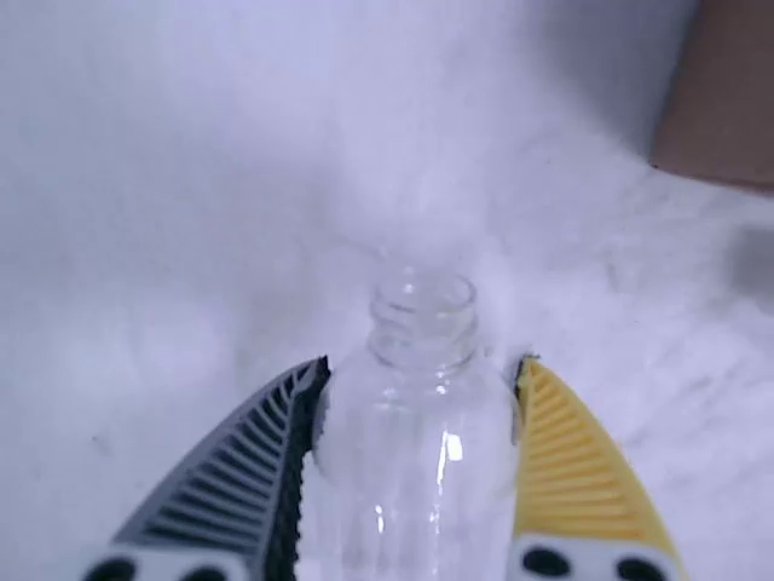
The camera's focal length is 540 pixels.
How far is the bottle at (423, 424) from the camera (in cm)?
11.4
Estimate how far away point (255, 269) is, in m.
0.138
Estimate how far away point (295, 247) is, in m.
0.137
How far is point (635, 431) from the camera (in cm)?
15.3
